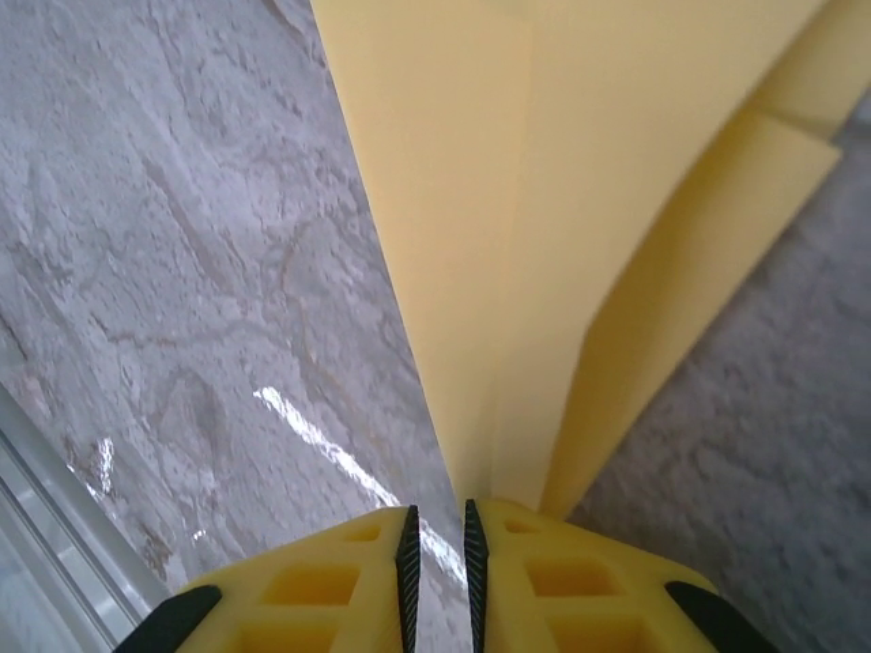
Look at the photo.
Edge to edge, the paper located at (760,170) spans 0.013 m.
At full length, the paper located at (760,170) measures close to 0.052 m.
